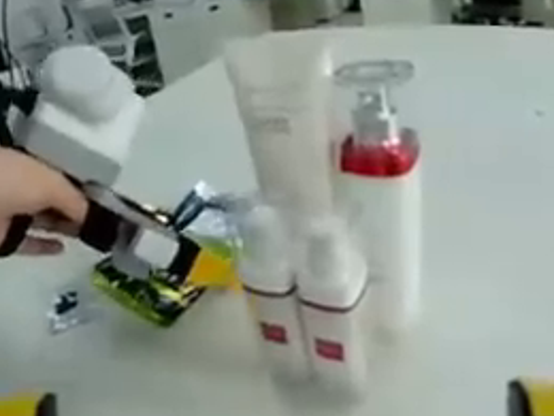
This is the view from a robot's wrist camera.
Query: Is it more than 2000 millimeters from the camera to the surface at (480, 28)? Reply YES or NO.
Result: NO
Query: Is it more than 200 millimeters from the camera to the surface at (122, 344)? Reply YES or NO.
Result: YES
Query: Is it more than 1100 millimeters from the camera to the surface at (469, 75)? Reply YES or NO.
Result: NO
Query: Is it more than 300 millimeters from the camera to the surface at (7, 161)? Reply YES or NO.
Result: NO
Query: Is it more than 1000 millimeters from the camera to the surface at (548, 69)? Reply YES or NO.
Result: NO
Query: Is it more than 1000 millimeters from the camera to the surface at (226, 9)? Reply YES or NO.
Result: YES
